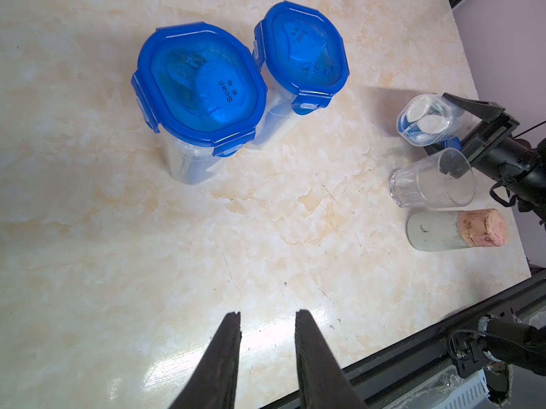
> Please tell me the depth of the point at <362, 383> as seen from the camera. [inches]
approx. 12.8 in
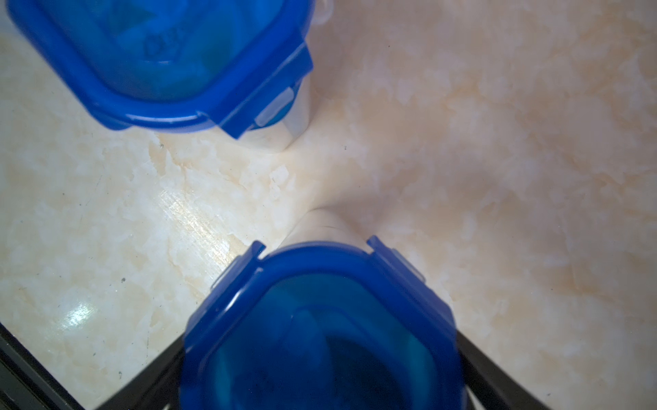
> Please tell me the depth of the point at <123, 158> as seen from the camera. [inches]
approx. 8.3 in
